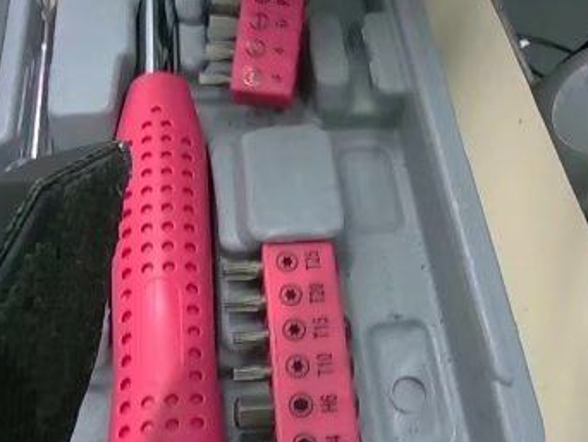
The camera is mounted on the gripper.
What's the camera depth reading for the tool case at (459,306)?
around 0.139 m
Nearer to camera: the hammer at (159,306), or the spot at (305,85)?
the hammer at (159,306)
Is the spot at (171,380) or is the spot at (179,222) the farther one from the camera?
the spot at (179,222)
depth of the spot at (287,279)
around 0.140 m
